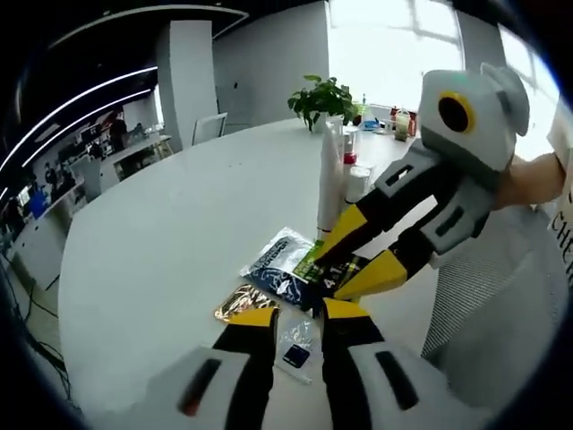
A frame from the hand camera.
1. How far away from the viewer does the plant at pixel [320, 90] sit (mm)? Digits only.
811
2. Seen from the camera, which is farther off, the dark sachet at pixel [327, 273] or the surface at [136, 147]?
surface at [136, 147]
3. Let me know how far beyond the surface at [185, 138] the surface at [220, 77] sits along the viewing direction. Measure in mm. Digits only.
451
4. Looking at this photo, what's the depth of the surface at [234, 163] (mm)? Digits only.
619
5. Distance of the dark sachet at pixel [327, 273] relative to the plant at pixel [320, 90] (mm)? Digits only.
920
